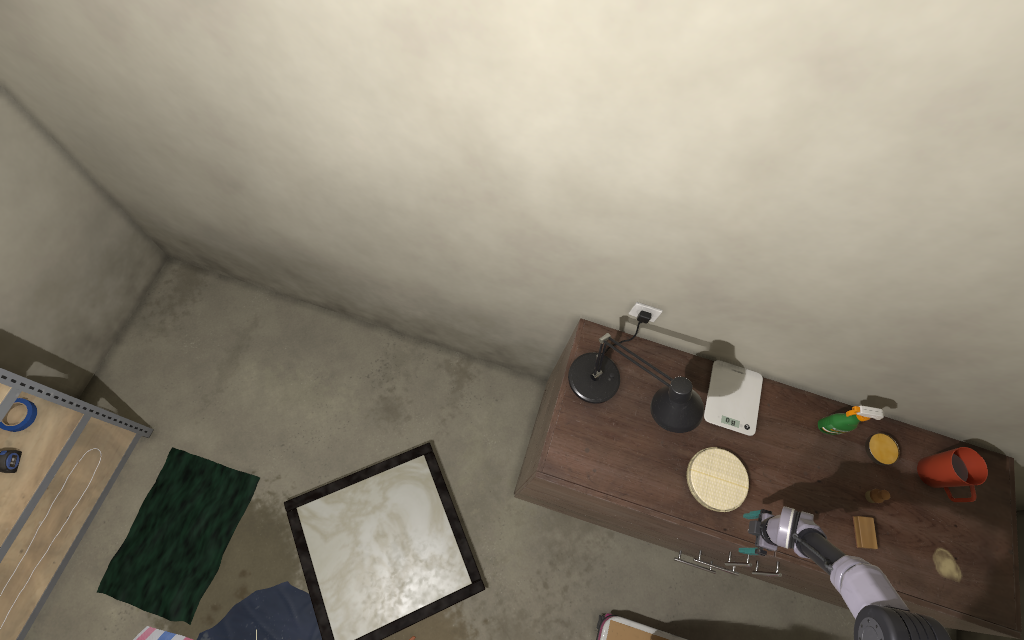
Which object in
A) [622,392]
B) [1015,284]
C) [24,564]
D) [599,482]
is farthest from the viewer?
[24,564]

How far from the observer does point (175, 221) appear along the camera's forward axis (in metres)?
2.271

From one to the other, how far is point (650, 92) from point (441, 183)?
627mm

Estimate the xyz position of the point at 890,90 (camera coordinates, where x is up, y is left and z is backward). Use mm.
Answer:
(354, -583, -873)

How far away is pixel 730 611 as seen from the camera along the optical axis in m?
2.339

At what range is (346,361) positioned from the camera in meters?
2.594

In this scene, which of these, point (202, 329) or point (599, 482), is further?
point (202, 329)

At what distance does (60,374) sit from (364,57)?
2050 mm

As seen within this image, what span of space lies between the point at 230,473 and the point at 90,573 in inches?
23.33

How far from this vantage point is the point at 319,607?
2.134 m

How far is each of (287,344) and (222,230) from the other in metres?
0.615

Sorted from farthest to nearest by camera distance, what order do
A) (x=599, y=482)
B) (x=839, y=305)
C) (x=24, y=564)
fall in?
(x=24, y=564) > (x=599, y=482) > (x=839, y=305)

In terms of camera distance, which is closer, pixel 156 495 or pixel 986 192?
pixel 986 192

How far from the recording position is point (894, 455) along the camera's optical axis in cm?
181.9

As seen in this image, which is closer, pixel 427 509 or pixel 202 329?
pixel 427 509

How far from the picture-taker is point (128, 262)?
2.463 meters

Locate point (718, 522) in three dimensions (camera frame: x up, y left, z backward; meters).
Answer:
(-0.611, -0.623, -1.708)

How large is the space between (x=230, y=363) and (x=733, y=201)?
2.239 metres

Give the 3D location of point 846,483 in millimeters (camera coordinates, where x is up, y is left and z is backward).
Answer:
(-516, -1056, -1788)

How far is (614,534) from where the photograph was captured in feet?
7.915

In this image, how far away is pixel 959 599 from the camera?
5.531 feet

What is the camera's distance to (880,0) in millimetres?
764

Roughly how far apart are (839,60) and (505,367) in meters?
1.968
